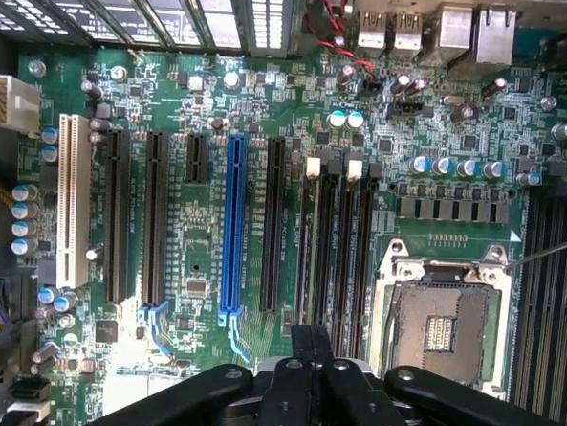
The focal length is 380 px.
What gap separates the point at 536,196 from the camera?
8.06 inches

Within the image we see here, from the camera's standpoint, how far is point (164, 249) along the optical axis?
200 mm

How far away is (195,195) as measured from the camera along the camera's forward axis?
0.20m

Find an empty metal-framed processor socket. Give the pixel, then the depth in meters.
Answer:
[444,318], 0.206 meters

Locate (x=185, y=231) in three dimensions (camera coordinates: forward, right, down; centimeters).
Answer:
(20.1, -5.3, 1.0)

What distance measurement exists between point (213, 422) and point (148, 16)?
16.0 cm

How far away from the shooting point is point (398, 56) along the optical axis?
195mm

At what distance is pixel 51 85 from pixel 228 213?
11.3cm

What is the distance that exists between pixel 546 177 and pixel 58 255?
0.26 meters

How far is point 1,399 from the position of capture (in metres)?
0.19

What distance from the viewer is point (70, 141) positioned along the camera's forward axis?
0.18 m

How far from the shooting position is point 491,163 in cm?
20.0

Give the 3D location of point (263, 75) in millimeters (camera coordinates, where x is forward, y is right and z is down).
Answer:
(198, -11, -72)

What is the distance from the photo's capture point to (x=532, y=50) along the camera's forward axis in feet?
0.65

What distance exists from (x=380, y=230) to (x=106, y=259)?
0.14 meters
